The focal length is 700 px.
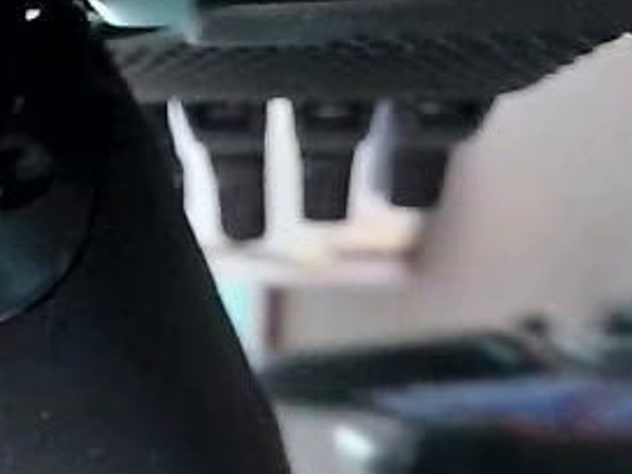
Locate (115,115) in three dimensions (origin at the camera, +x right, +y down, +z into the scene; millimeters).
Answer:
(-17, -10, 58)

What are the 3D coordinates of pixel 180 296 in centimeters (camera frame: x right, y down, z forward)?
(-1.2, 0.5, 6.2)

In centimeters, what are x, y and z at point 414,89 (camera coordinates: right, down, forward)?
(1.2, -1.8, 9.4)

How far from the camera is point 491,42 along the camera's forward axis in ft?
0.259

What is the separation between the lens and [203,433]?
0.064m

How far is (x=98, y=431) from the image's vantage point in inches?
2.32

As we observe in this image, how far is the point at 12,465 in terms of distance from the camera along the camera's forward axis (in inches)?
2.29

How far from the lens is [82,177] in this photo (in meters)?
0.056

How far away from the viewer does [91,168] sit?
0.056 meters

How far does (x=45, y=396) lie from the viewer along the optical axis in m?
0.057

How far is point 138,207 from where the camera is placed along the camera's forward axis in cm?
5.9

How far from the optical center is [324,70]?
0.089 m
